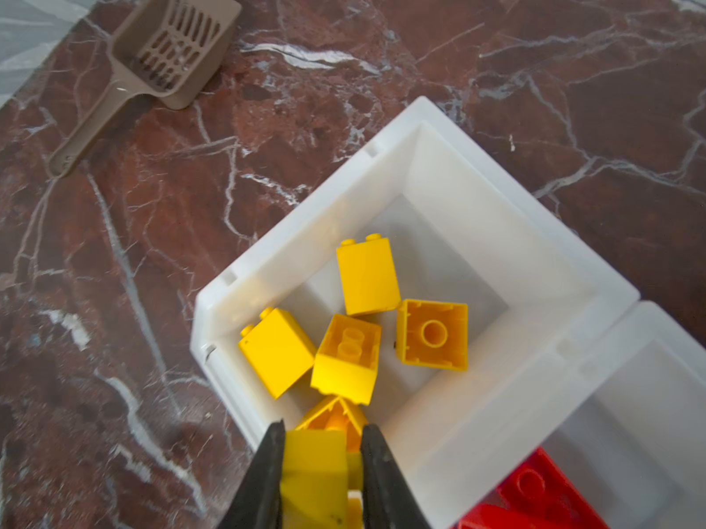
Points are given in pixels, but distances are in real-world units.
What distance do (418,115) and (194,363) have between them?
20.6 centimetres

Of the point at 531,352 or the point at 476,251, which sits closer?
the point at 531,352

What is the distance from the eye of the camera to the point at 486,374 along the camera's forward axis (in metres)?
0.141

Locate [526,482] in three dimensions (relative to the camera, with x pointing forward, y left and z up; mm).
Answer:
(164, -88, -105)

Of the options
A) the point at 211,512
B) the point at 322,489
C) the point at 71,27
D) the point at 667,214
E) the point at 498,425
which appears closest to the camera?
the point at 322,489

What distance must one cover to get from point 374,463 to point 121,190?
0.903ft

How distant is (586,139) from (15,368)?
1.494ft

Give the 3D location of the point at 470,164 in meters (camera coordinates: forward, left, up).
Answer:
(0.141, -0.052, 0.042)

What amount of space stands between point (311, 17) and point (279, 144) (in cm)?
11.3

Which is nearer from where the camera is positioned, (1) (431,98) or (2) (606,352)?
(2) (606,352)

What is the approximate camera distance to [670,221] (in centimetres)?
21.3

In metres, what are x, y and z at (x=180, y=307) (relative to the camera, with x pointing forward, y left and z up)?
(0.212, 0.132, -0.030)

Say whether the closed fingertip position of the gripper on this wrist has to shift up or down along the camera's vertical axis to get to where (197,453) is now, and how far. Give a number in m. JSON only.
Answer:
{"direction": "down", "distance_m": 0.070}

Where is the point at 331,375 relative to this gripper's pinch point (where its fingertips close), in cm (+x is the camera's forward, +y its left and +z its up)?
(6.2, 0.2, -0.4)

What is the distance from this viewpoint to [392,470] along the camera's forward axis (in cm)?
7.3

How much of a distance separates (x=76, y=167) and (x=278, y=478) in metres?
0.308

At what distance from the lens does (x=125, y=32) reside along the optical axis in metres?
0.237

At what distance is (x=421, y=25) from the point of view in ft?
0.815

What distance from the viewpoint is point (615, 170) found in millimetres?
221

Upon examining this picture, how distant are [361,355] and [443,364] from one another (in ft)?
0.136

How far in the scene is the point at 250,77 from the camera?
246 millimetres

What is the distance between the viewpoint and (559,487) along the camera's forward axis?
162 mm

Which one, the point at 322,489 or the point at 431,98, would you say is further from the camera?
the point at 431,98

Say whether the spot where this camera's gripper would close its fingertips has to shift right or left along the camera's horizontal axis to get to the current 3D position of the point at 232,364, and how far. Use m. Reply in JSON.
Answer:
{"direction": "left", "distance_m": 0.059}

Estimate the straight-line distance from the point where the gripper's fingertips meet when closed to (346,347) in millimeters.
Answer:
68

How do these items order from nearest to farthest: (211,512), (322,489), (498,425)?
1. (322,489)
2. (498,425)
3. (211,512)

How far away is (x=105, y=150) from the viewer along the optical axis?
238 mm
